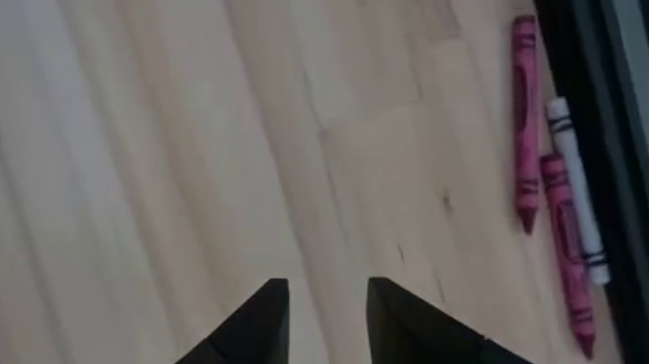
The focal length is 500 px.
Operator: In the camera view, which side of the red-pink crayon located at <551, 162>, left or right, faces toward the gripper?
Robot: Left.
Operator: Would shoving the red-pink crayon located at <551, 162> rightward bring it closer to the middle of the picture?
Robot: No.
